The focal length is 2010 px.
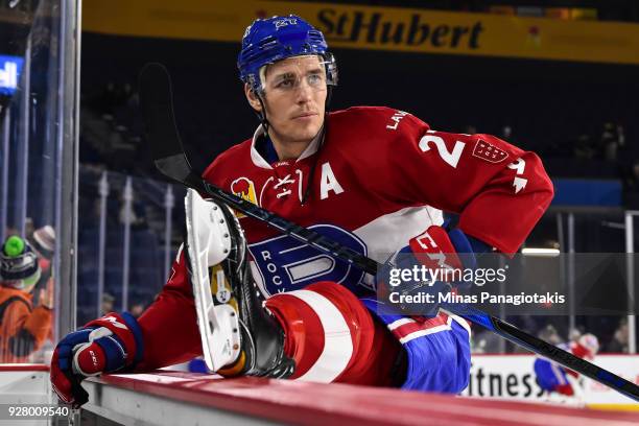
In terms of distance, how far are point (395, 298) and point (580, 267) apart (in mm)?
7974

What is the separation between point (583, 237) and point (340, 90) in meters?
8.33

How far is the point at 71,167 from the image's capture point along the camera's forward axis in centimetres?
483

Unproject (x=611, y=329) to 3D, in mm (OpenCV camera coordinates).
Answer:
(1947, 777, 13391)

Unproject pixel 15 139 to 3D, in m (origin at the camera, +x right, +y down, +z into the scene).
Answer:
(-0.88, -0.21, 5.80)

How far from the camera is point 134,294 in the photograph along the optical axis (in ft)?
35.5

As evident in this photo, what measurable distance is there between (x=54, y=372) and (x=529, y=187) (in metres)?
0.87

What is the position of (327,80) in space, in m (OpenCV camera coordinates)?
(0.02, -0.25, 3.85)

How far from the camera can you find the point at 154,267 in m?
11.0

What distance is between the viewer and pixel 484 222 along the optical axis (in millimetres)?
3260

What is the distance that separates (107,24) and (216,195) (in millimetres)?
15035

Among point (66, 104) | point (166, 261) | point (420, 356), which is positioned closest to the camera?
point (420, 356)

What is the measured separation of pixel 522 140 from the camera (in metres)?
20.5

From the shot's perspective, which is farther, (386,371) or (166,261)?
(166,261)

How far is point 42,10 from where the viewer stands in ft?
18.0

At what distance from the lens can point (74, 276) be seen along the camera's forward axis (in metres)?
4.89

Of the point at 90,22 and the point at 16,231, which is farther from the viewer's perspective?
the point at 90,22

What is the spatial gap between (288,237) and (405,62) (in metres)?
17.0

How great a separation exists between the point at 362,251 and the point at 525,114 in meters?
17.6

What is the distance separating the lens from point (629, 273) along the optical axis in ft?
28.7

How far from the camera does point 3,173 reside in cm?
569

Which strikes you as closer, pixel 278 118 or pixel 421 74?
pixel 278 118

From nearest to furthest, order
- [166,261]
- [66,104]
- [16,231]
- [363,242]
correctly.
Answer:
[363,242]
[66,104]
[16,231]
[166,261]
